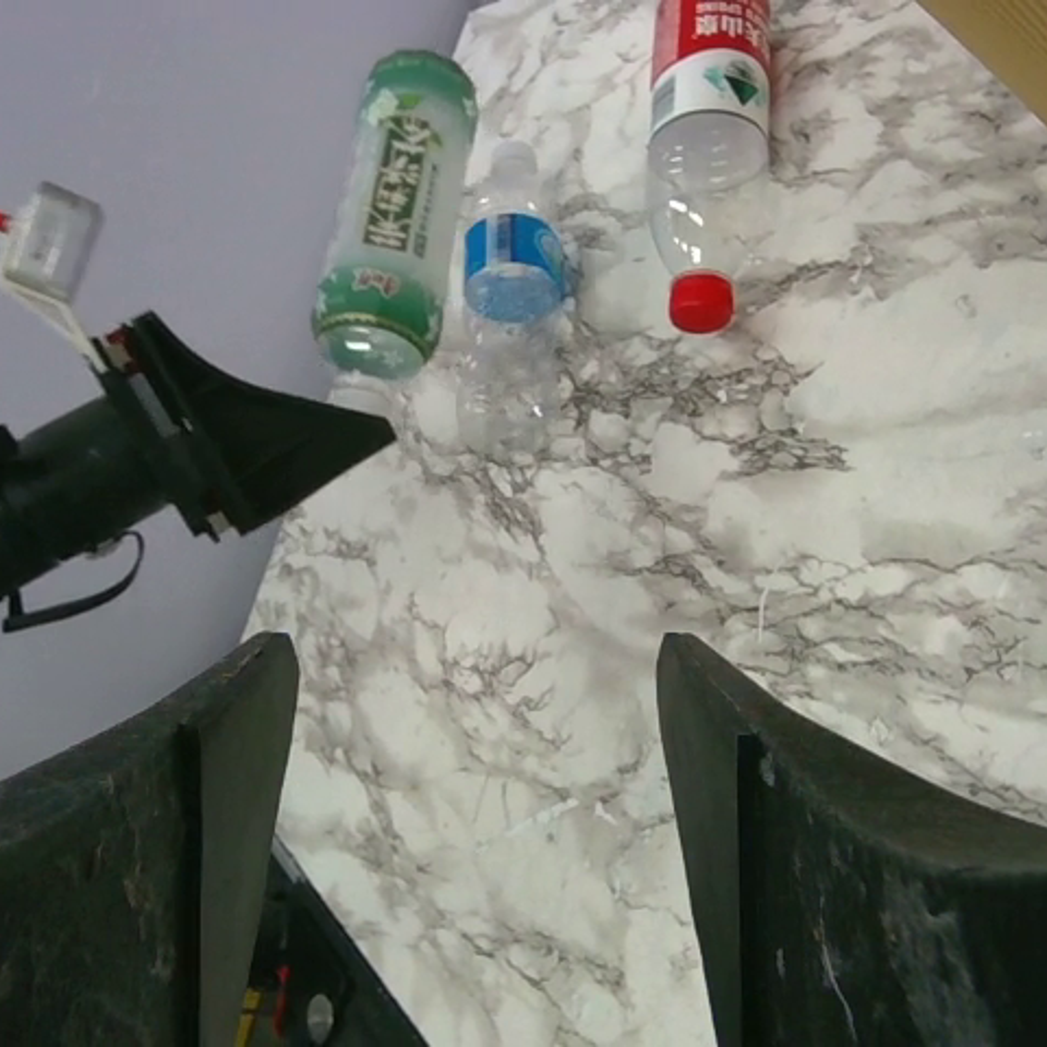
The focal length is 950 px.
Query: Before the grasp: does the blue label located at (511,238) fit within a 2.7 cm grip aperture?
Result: Nope
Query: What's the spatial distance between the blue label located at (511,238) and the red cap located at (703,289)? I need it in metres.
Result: 0.165 m
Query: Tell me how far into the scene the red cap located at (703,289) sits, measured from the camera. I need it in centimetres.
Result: 46.7 cm
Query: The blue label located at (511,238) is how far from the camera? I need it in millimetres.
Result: 587 mm
